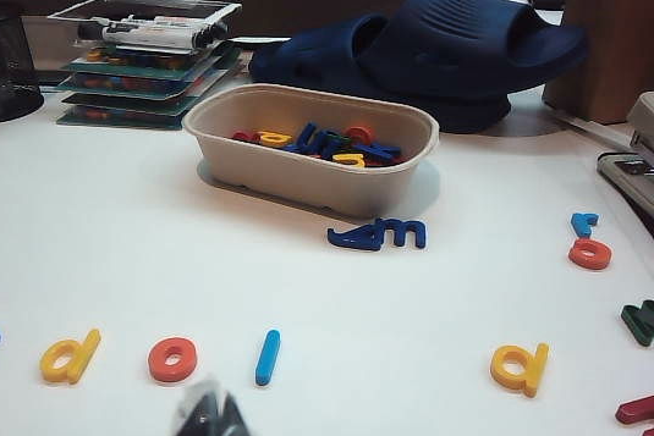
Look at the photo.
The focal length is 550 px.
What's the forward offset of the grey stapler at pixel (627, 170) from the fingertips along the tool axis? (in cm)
30.1 cm
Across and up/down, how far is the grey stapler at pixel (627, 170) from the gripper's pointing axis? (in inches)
right 10.4 in; down 4.6 in
